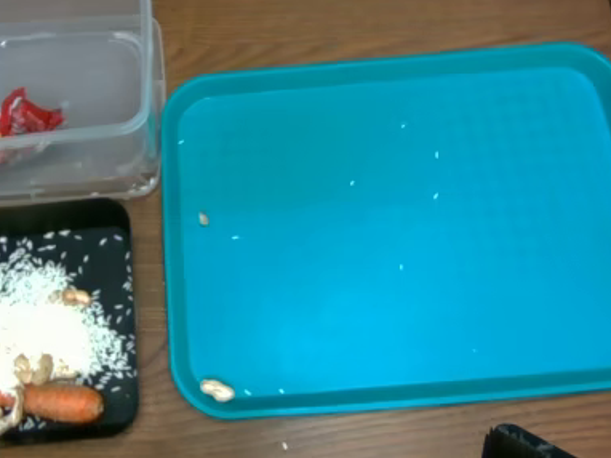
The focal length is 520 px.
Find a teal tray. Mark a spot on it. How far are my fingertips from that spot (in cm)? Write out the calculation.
Where the fingertips would meet: at (232, 444), depth ≈ 9.5 cm
Teal tray: at (432, 261), depth ≈ 43.2 cm
Ahead = object depth - fingertip depth = 43.2 - 9.5 = 33.7 cm
Right of the fingertips ≈ 16.3 cm
Down from the fingertips ≈ -3.3 cm
Straight-line distance = √(ahead² + right² + down²) = √(33.7² + 16.3² + (-3.3)²) = 37.6 cm
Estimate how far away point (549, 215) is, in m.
0.439
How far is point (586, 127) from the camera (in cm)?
45.9
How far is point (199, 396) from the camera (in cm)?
40.5
